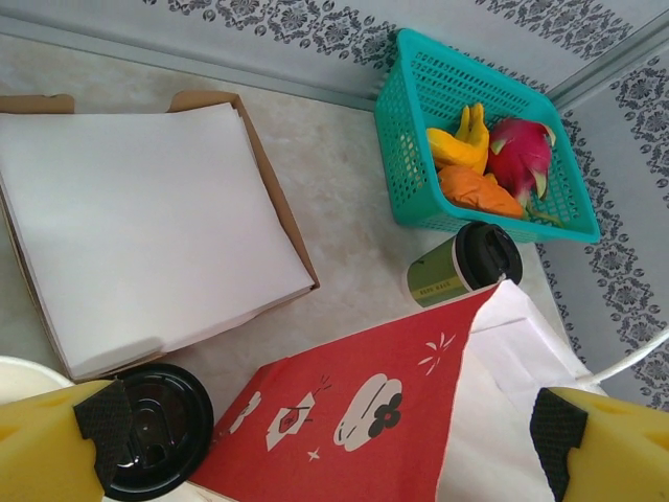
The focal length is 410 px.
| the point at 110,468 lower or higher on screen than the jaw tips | lower |
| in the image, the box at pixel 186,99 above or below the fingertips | above |
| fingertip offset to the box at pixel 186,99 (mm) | left: 135, up: 34, forward: 336 |
